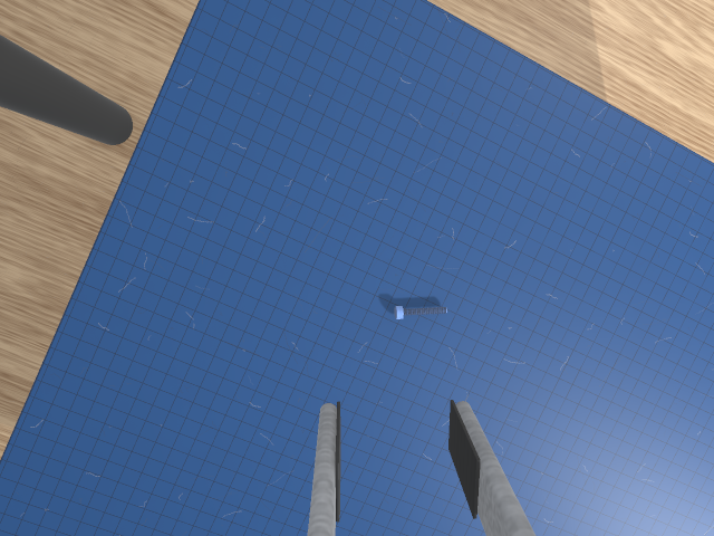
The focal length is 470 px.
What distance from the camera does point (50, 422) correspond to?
1.285 feet

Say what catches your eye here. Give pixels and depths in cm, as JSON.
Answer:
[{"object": "bolt", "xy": [417, 312], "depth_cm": 40.9}]

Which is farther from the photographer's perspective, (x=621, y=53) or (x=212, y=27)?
(x=621, y=53)

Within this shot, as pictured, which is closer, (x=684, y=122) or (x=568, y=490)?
(x=568, y=490)

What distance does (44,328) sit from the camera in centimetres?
107.7

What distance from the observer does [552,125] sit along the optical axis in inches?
16.21

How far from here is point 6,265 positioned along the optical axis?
41.43 inches

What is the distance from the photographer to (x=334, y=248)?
0.402 m

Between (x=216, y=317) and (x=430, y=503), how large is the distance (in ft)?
0.849

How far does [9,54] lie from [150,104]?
449mm

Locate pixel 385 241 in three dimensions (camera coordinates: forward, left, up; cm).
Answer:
(40.7, -2.4, 2.2)

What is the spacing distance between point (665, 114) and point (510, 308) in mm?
1077

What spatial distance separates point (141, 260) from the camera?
38.5cm

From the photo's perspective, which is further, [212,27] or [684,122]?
[684,122]

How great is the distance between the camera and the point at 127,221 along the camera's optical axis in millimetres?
381

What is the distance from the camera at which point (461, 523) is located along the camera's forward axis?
0.445 metres

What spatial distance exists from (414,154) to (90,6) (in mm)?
985

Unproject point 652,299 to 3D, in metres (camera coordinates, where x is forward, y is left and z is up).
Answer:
(0.441, -0.275, -0.030)
